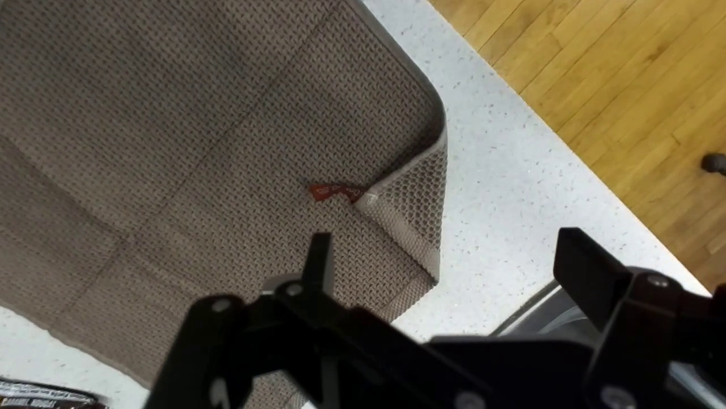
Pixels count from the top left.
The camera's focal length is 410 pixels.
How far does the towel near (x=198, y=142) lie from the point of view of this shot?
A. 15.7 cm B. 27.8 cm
B

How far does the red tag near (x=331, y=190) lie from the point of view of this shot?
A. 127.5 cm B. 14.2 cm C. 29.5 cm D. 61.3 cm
C

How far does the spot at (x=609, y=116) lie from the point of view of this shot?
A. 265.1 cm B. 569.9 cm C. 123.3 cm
C

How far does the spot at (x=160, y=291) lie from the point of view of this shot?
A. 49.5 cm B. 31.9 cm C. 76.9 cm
B

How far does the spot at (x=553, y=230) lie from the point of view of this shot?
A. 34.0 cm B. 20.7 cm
A

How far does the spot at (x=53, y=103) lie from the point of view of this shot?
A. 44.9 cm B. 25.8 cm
B

